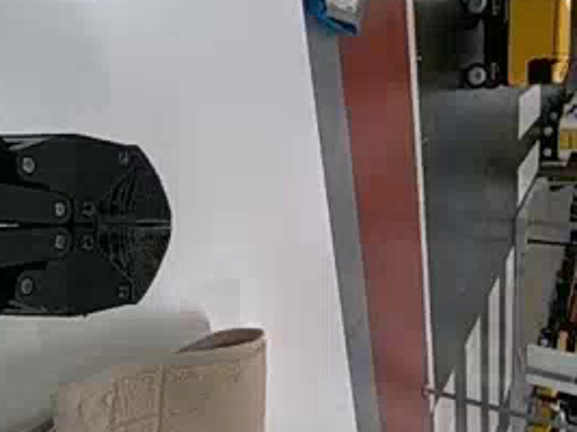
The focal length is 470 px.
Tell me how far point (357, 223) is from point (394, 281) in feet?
2.182

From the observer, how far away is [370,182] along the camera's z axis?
8.227 feet

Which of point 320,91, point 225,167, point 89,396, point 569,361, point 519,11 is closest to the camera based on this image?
point 89,396

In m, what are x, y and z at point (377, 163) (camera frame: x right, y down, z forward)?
(0.491, -0.291, 2.555)

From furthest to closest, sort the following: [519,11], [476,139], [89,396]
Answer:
[476,139], [519,11], [89,396]

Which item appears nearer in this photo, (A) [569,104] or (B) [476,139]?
(B) [476,139]

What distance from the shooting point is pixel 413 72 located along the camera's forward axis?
2.884 metres

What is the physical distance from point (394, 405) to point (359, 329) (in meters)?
0.833

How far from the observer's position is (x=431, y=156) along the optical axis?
10.653 feet

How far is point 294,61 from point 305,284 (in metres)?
0.218

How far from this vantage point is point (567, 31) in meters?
3.301

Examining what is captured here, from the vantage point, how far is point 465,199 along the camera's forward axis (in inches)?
158.77

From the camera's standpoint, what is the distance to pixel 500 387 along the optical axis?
5719 millimetres

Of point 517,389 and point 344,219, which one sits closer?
point 344,219

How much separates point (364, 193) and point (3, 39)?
2.277 meters

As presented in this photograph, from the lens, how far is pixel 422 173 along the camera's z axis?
3129 mm

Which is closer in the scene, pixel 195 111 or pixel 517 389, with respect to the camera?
pixel 195 111

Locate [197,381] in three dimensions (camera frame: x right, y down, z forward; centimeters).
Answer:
(-5.7, 10.5, 30.1)

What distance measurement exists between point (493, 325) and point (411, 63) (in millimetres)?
3627

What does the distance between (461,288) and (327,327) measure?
3873 millimetres

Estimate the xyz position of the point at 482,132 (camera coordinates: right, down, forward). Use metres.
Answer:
(1.893, -0.811, 4.419)

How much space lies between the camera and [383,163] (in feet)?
8.607

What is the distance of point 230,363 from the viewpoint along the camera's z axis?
1.036 feet
